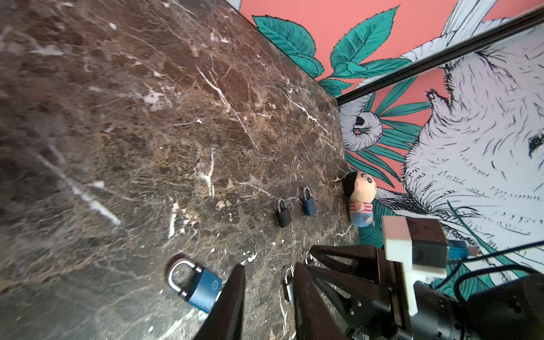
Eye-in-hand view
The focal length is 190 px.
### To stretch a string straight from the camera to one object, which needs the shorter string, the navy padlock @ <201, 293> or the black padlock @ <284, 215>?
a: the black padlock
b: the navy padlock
b

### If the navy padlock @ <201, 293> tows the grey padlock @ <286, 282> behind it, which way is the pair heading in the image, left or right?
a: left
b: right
a

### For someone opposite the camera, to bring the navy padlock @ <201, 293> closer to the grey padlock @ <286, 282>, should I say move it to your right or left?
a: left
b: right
a

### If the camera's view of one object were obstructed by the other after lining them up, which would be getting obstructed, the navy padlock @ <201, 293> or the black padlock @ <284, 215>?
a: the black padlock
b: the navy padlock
a

